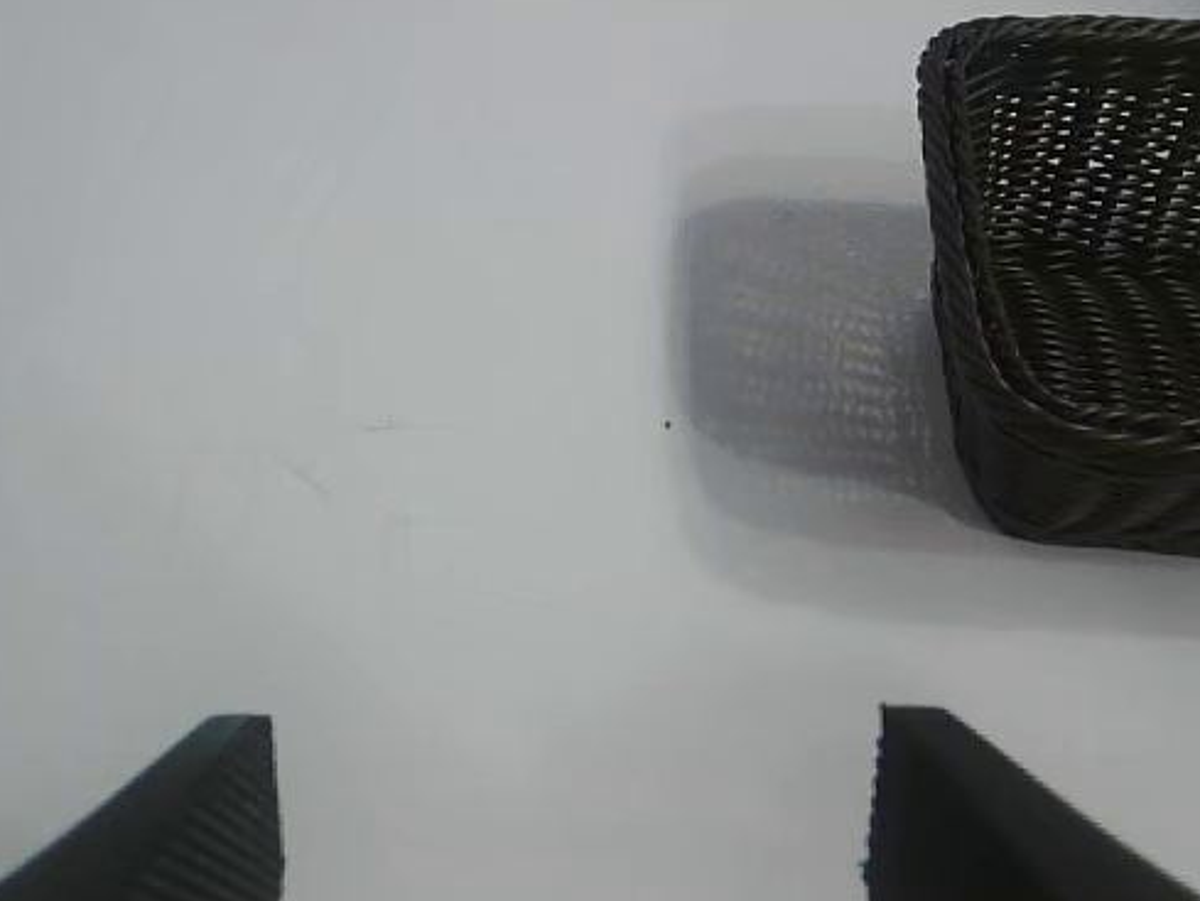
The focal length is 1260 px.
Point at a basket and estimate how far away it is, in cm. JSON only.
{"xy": [1142, 182], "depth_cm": 49.0}
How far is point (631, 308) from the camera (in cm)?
50.1
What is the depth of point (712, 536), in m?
0.432
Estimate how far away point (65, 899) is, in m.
0.083
